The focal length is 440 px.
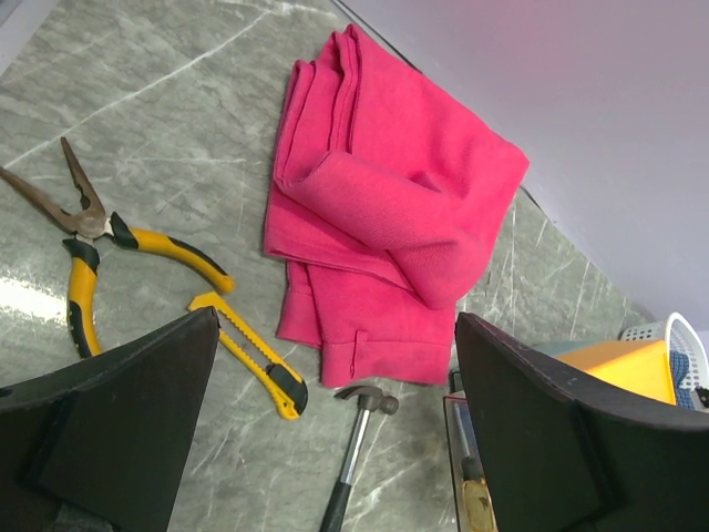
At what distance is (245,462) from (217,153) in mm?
245

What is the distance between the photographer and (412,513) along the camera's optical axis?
0.428 m

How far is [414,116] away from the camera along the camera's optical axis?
46.3cm

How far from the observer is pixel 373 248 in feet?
1.314

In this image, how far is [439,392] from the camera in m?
0.476

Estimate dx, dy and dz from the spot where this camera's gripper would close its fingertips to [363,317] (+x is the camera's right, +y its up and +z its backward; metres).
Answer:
(0.016, -0.026, -0.242)

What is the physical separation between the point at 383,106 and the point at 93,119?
25.3 centimetres

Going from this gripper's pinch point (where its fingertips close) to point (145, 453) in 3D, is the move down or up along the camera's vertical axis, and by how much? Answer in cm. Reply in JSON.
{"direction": "down", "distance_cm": 2.5}

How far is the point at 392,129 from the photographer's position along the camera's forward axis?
1.442 ft

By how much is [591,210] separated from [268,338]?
558mm

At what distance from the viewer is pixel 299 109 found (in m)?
0.376

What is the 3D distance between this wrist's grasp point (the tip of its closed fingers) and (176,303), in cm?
20.7

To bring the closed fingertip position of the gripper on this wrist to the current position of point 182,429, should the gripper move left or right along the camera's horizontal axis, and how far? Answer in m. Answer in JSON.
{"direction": "left", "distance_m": 0.042}

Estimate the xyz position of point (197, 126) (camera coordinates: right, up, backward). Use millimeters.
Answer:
(-124, 113, -343)

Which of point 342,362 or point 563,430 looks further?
point 342,362

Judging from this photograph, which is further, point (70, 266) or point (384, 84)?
point (384, 84)

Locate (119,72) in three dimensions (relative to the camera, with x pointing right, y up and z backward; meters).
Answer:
(-0.170, 0.142, -0.311)

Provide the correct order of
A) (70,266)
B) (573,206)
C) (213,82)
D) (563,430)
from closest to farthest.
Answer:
1. (563,430)
2. (70,266)
3. (213,82)
4. (573,206)

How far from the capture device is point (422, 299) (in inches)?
17.74

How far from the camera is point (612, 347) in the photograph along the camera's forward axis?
20.18 inches

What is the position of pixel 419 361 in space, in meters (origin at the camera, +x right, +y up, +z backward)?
(0.066, -0.092, -0.431)

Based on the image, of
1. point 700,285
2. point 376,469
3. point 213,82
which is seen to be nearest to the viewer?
point 213,82

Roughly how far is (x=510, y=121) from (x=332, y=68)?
27.5 centimetres

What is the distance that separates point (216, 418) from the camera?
0.322 metres

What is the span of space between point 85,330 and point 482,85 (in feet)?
1.600

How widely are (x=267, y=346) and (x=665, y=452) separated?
31.8 cm

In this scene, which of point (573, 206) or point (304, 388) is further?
point (573, 206)
